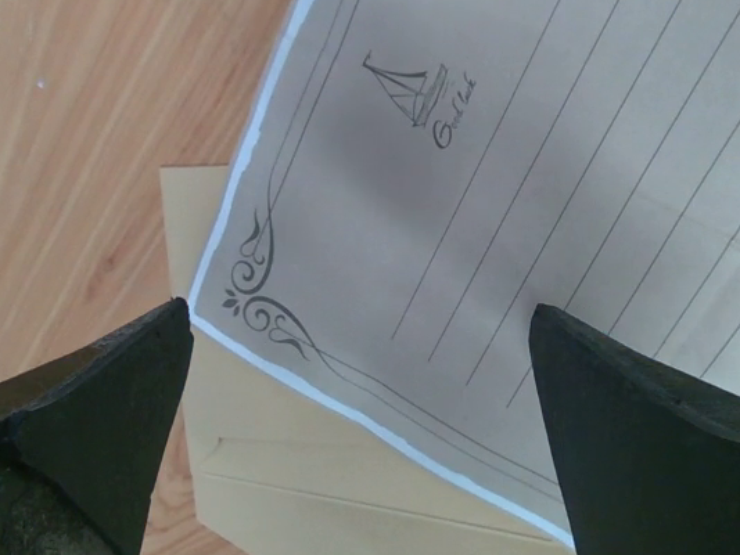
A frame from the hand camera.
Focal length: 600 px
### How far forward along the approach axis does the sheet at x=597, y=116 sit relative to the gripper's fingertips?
3cm

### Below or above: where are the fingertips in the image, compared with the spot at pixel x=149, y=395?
above

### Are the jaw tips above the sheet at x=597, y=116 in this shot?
no

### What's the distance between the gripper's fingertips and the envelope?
8cm

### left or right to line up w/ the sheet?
right

